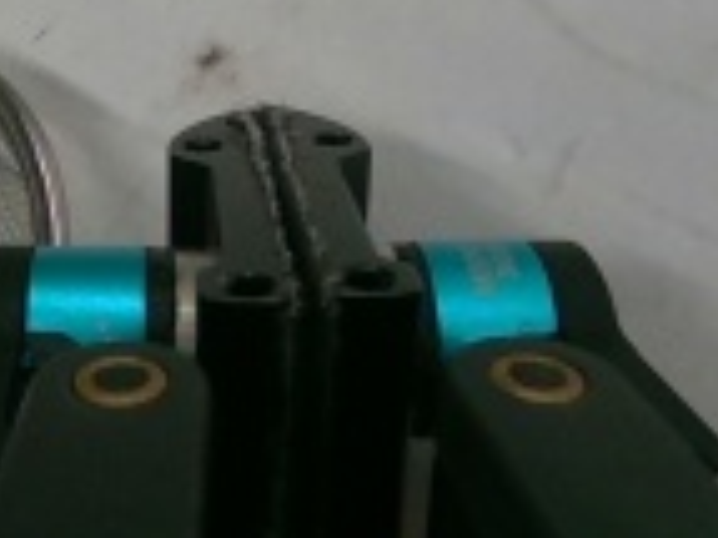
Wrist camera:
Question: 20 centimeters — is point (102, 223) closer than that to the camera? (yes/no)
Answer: yes

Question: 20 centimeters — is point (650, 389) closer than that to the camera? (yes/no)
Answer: yes

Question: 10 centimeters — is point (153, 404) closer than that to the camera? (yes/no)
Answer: yes

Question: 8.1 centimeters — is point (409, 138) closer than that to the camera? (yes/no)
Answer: no

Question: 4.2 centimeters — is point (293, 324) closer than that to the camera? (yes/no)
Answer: no

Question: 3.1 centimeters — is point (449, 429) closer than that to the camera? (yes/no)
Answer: no

